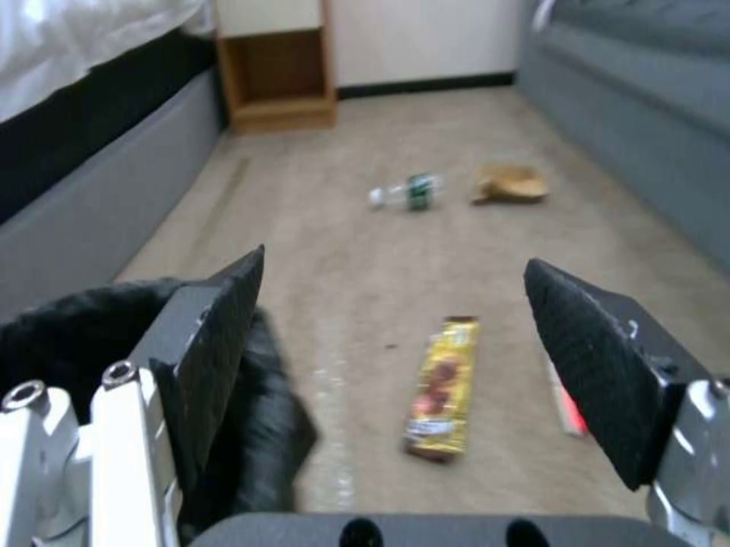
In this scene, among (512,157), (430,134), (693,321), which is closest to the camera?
(693,321)

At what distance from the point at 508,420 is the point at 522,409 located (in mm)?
29

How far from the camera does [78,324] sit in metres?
0.28

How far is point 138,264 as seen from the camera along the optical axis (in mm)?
867

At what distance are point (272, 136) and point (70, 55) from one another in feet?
2.64

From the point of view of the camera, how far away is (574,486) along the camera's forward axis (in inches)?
17.83

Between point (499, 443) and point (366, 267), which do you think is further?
point (366, 267)

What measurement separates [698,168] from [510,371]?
1.688ft

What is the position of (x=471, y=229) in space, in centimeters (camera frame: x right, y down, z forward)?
(25.7, -7.7, 88.5)

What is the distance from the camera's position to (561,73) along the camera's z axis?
1224 mm

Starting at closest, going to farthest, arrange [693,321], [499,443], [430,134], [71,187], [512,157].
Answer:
[499,443] < [693,321] < [71,187] < [512,157] < [430,134]

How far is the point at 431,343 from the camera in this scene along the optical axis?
2.093ft

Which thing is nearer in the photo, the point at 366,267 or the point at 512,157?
the point at 366,267

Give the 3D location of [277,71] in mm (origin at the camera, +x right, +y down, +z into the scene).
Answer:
(-379, -661, 1630)

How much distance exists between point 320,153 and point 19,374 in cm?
108.1

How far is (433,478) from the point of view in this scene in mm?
477

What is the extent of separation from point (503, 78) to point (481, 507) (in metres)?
1.64

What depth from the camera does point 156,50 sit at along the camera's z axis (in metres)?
1.08

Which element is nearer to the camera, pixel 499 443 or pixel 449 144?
pixel 499 443

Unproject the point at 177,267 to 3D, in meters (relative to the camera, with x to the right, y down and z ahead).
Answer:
(-0.427, -0.007, 0.851)

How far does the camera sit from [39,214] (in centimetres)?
63.5

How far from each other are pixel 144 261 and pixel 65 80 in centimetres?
31.9

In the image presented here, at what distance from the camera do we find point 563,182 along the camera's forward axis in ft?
3.34
